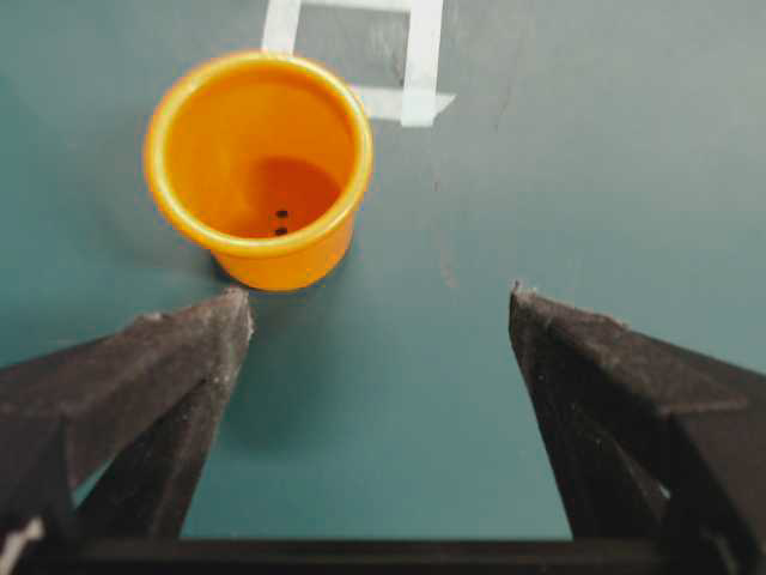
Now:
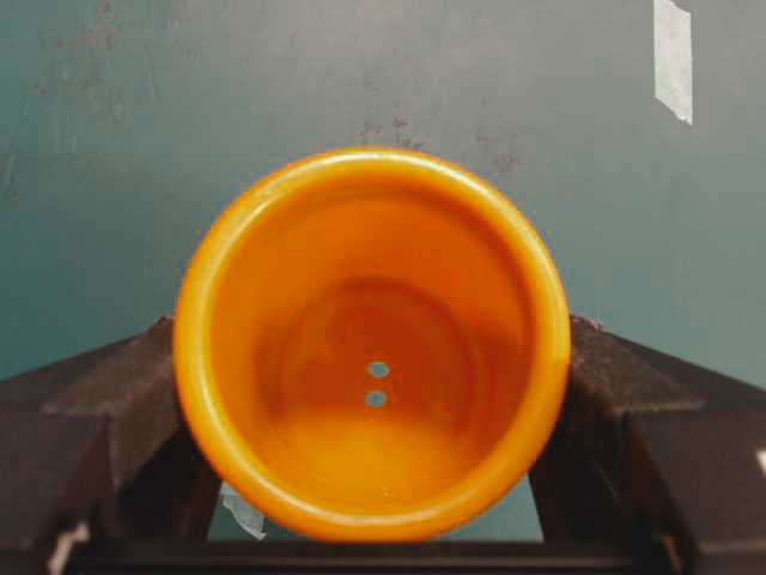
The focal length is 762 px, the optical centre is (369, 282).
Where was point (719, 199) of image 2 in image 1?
out of view
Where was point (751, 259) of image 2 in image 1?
out of view
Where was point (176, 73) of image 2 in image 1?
out of view
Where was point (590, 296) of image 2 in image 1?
out of view
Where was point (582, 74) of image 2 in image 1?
out of view
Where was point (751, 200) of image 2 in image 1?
out of view
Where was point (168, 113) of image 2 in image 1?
out of view
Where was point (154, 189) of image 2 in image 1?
out of view
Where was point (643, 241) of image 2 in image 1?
out of view
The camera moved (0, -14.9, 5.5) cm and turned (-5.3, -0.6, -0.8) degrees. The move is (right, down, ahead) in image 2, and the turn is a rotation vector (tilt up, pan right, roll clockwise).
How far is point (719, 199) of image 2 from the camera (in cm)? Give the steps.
Match in image 1: out of view, so can't triangulate
Depth ≈ 23.3 cm
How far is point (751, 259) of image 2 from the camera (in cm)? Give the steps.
Match in image 1: out of view, so can't triangulate
Depth ≈ 23.0 cm
